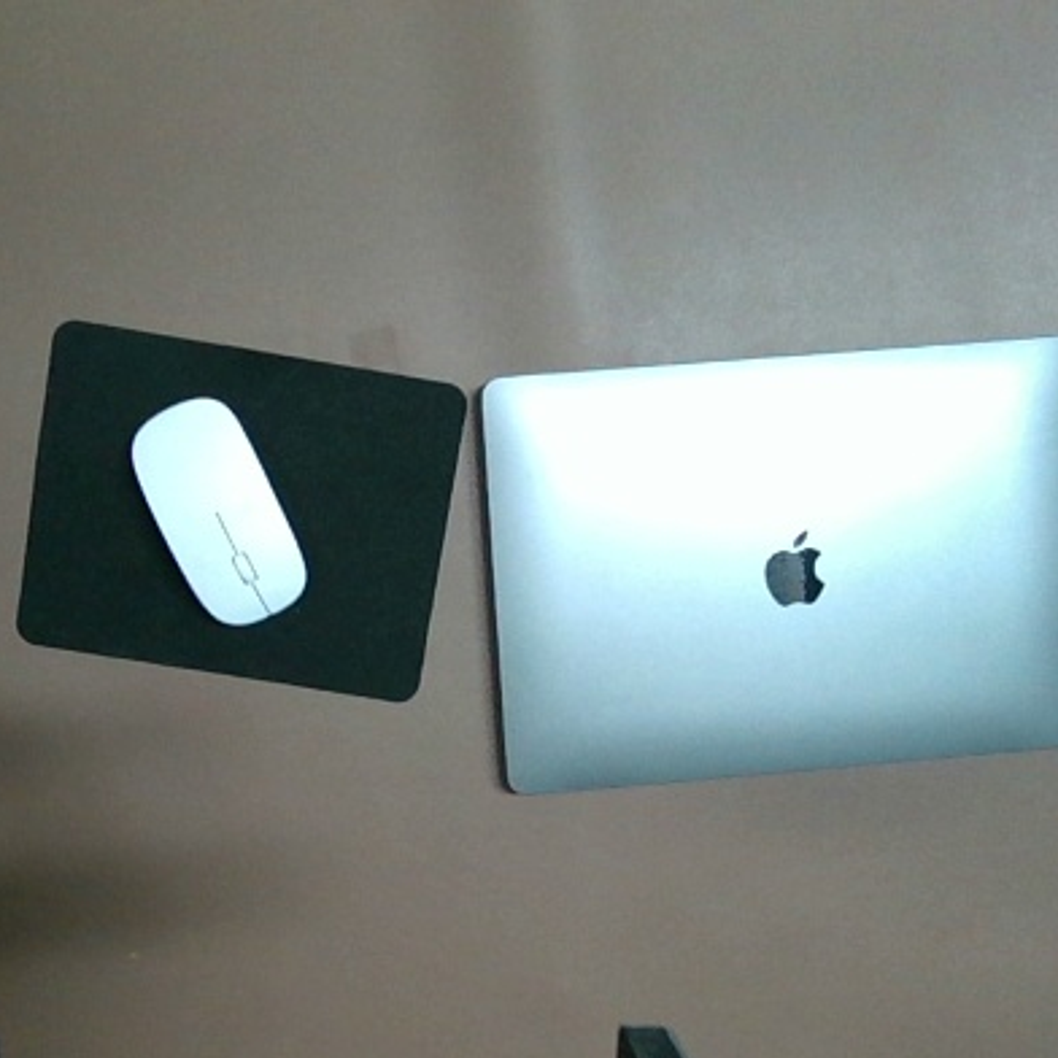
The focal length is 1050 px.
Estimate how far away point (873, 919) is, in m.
0.560
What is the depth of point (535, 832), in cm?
54.9
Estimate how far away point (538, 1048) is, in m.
0.565
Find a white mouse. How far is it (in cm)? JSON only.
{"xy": [219, 514], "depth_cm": 50.0}
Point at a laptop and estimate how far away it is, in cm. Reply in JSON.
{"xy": [794, 560], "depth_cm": 52.8}
